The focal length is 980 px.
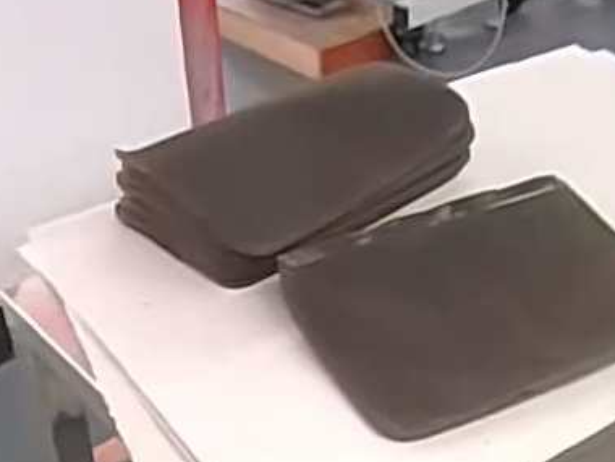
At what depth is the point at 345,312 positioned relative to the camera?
0.571 meters

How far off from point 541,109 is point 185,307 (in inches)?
13.78

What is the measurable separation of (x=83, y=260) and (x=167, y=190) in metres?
0.075

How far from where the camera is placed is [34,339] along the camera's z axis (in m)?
0.610

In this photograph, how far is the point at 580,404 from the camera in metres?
0.526

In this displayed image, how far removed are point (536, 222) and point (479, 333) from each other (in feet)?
0.415

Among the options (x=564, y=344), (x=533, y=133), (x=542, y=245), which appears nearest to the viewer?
(x=564, y=344)

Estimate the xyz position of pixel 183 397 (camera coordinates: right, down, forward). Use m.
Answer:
(-0.072, 0.097, 0.570)

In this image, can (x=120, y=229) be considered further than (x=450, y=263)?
Yes

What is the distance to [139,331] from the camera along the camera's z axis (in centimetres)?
58.9

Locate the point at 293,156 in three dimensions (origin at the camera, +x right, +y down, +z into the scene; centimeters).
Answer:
(-1.0, -5.0, 66.9)

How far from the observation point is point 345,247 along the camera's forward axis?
611 millimetres

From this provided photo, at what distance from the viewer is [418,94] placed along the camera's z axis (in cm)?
73.6

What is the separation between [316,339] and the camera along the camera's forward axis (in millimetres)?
557

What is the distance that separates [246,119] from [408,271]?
175 mm

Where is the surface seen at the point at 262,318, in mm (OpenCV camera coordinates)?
(-26, 52, 582)

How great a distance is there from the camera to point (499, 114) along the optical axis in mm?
759

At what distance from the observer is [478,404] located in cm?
51.6

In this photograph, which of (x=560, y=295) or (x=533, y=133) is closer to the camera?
(x=560, y=295)

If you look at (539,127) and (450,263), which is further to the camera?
(539,127)

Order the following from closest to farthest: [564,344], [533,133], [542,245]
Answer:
[564,344], [542,245], [533,133]

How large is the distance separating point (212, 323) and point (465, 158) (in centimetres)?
23.8

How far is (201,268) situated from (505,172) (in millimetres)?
247
